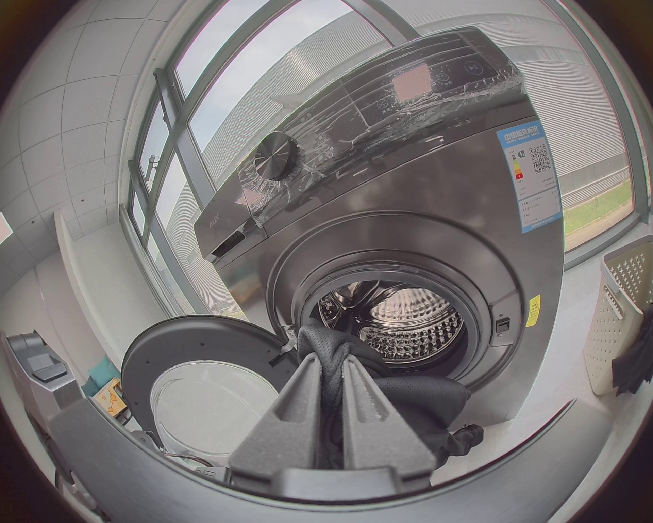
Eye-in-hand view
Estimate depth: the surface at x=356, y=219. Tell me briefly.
The surface at x=356, y=219 is at a depth of 201mm.
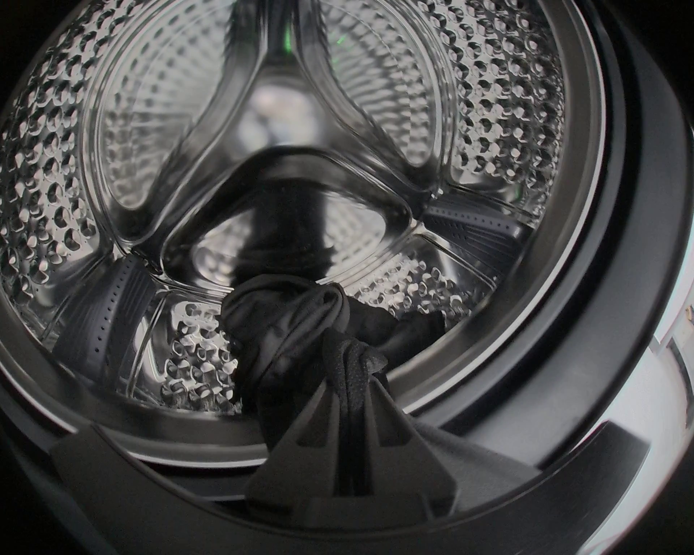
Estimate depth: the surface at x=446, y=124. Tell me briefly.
The surface at x=446, y=124 is at a depth of 214mm.
